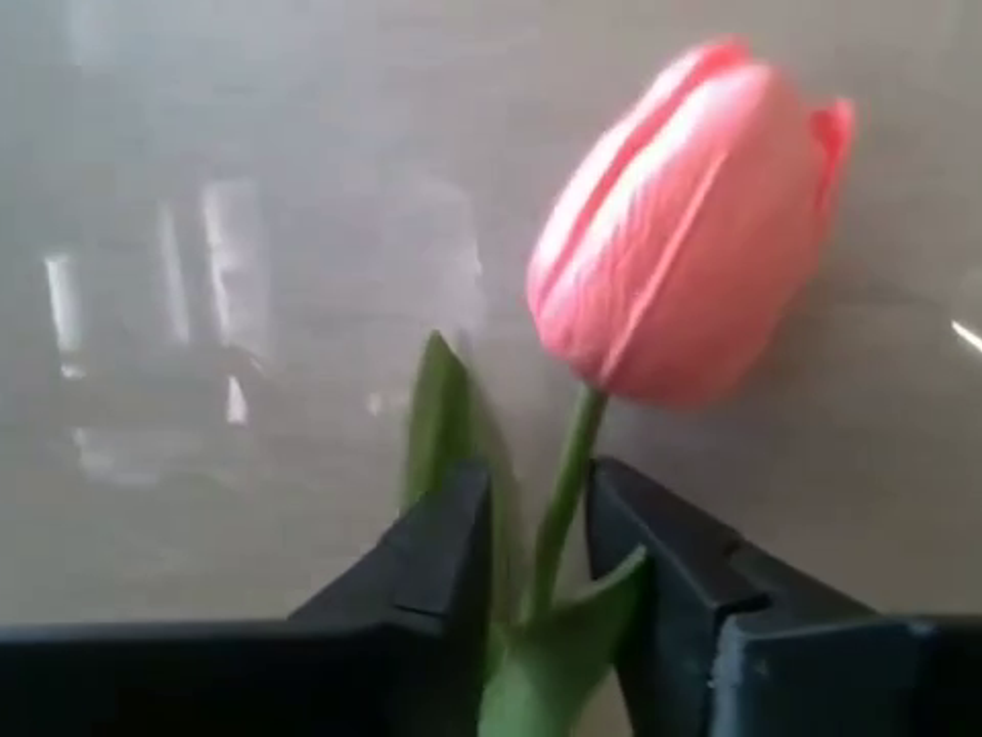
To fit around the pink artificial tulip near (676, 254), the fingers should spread 1in.
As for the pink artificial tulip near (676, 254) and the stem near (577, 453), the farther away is the stem.
